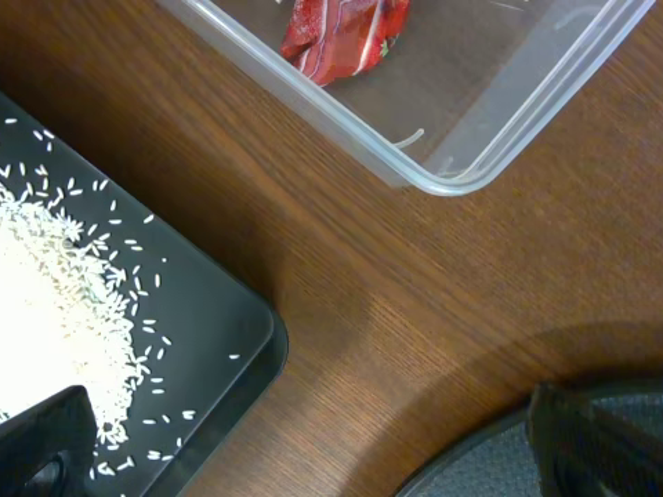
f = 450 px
Q: Operator check: the red wrapper left or right of TCP?
A: right
Q: Measured only along the gripper's pointing direction, how far away from the fingertips is the red wrapper (cm)? No need to be exact.
A: 17cm
Q: As the gripper's camera sees it, which way, up or down, to aim at the red wrapper?
A: up
